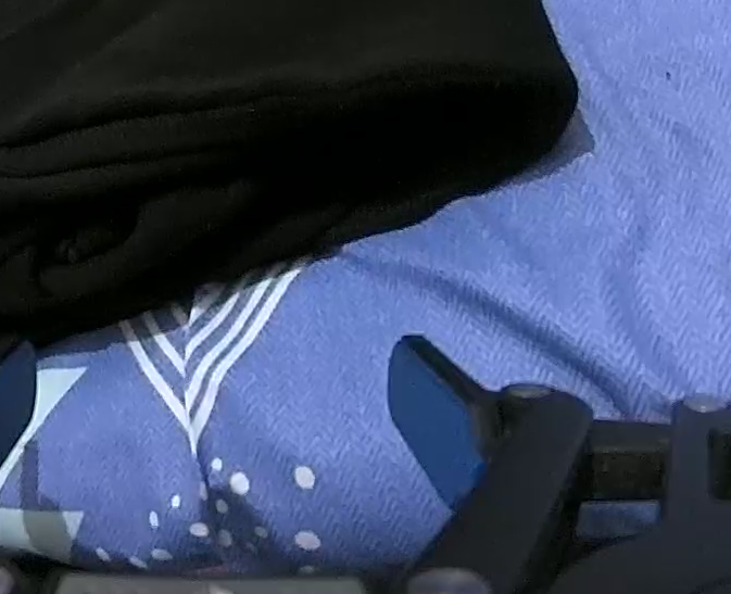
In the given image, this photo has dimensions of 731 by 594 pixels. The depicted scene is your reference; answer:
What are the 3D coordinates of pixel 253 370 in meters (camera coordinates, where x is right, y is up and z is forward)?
(-0.031, -0.021, 0.226)

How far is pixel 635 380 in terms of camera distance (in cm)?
17.3

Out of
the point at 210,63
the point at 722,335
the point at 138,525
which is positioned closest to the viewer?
the point at 722,335

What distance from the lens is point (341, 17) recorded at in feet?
0.623

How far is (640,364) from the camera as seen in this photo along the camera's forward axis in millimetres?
174

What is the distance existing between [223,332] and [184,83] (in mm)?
76

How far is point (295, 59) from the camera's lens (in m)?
0.190

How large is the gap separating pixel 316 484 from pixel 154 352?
2.88 inches

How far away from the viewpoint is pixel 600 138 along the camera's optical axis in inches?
7.99

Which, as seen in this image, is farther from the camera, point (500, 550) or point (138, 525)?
point (138, 525)

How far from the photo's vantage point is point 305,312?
227mm

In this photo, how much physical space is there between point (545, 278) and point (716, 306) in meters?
0.043

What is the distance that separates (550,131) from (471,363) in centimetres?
6.0

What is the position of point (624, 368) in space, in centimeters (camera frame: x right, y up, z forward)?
(5.8, -1.7, 17.5)

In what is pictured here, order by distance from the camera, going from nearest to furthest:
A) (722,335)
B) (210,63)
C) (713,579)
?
(713,579), (722,335), (210,63)

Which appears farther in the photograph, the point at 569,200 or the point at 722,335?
the point at 569,200

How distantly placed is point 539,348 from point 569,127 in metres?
0.060

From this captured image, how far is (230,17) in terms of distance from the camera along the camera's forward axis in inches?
7.85

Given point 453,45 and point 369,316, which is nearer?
point 453,45

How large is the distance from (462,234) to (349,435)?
5.9 centimetres

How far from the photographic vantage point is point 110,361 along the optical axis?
253 mm

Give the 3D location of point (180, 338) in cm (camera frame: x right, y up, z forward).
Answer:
(-5.6, -1.3, 24.3)

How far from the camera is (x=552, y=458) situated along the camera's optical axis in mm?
82
